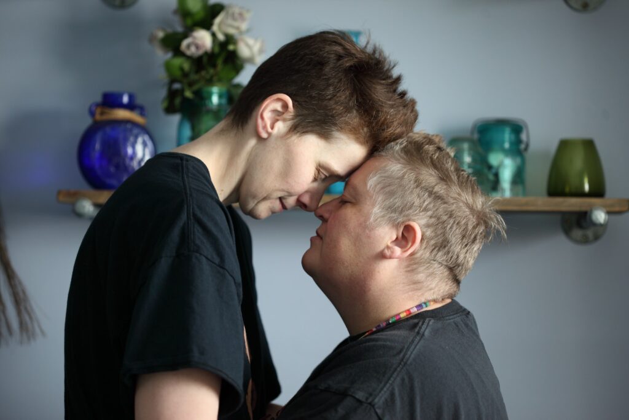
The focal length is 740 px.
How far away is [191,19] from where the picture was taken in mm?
1961

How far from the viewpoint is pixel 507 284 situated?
2.18 m

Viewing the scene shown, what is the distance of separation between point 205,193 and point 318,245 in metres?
0.37

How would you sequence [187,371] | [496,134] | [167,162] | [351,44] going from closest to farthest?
1. [187,371]
2. [167,162]
3. [351,44]
4. [496,134]

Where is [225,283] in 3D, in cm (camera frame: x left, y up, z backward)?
(10, -9, -87)

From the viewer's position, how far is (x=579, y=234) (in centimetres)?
216

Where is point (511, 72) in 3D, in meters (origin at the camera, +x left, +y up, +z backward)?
(-0.58, 0.41, -2.19)

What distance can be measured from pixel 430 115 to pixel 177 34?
2.49 ft

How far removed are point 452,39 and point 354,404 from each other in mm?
1503

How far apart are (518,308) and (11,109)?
158 cm

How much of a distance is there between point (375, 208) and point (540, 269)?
3.81 ft

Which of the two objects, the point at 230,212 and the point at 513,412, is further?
the point at 513,412

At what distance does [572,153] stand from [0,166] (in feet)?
5.27

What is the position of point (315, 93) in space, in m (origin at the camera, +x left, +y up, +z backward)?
(0.00, 0.18, -1.15)

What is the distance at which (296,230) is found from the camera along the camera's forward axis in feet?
7.09

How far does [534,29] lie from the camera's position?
2188mm

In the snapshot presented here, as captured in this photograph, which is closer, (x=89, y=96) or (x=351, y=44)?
(x=351, y=44)

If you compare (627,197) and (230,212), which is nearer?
(230,212)

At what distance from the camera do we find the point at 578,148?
6.61 feet

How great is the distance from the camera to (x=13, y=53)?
83.0 inches

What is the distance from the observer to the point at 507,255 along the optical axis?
218 centimetres

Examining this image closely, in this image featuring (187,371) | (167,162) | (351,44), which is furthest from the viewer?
(351,44)

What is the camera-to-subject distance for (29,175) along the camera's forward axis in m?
2.12
